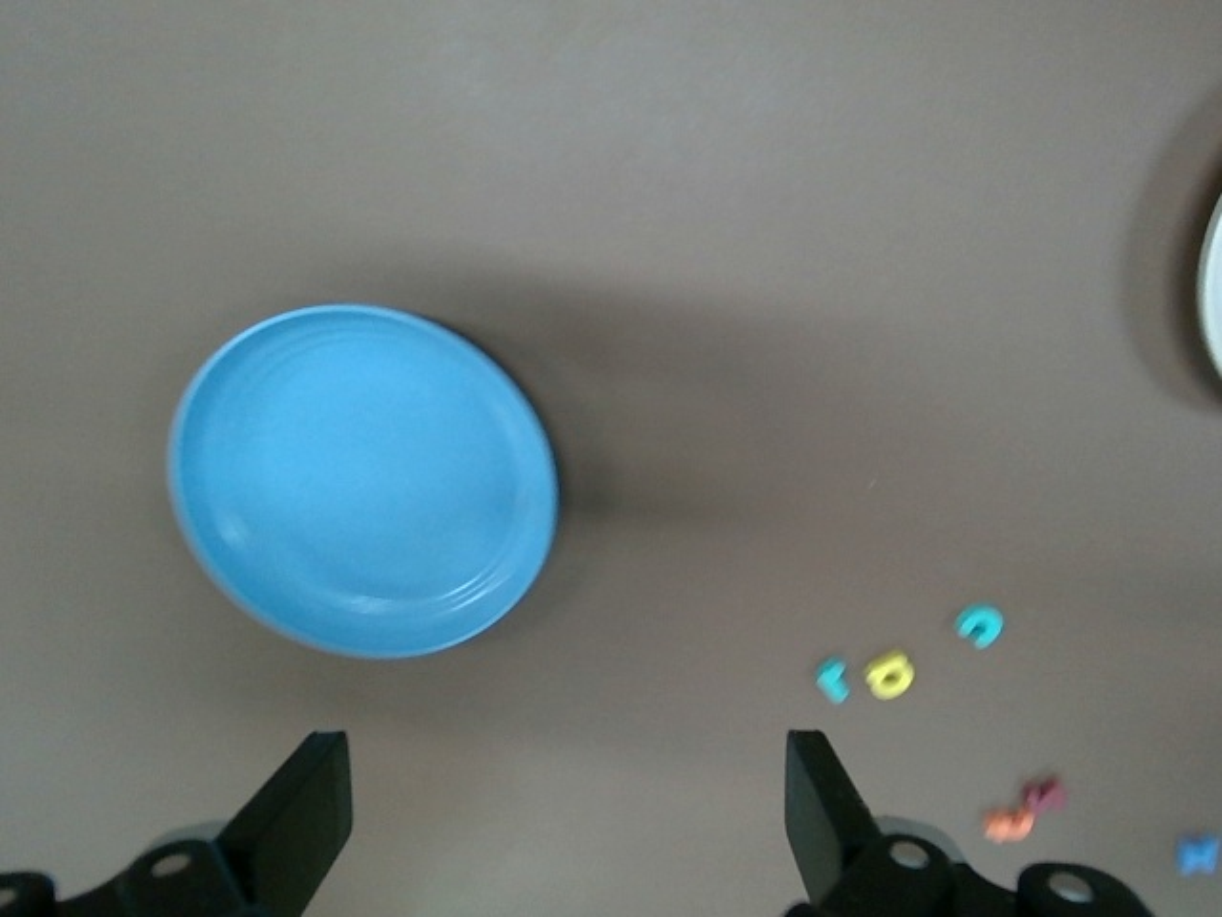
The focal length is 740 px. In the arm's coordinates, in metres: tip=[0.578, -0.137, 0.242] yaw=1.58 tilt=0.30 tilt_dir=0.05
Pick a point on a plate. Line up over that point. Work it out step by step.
Plate: at (365, 478)
Spot straight below the gripper: (590, 405)
Gap right in the image ~ -0.123 m
Gap up in the image ~ -0.036 m
Image right, in the arm's axes = (cos(yaw), sin(yaw)) = (cos(1.58), sin(1.58)) = (-0.009, 1.000)
Image up, in the arm's axes = (-sin(yaw), cos(yaw)) = (-1.000, -0.009)
Move = gap right * image right + gap up * image up = -0.123 * (-0.009, 1.000) + (-0.036) * (-1.000, -0.009) = (0.037, -0.123) m
Target = tip + move = (0.578, -0.137) + (0.037, -0.123) = (0.615, -0.260) m
Length of the move = sqrt(0.037**2 + (-0.123)**2) = 0.128 m
Lined up before moving (within 0.02 m)? 0.128 >= 0.02, so no
